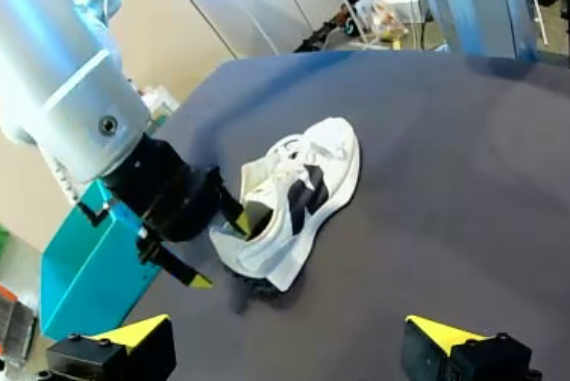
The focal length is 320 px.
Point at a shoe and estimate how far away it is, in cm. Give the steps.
Pixel: (290, 188)
Edges: (245, 165), (325, 221)
Size in the image = √((325 - 245)² + (221 - 165)²) = 98 px
Actual size ≈ 13.2 cm
Distance from the camera = focal length × actual size / size in the image = 320 × 13.2 / 98 = 43.1 cm
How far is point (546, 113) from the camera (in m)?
0.351
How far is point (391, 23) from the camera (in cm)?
209.8
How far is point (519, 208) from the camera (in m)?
0.312
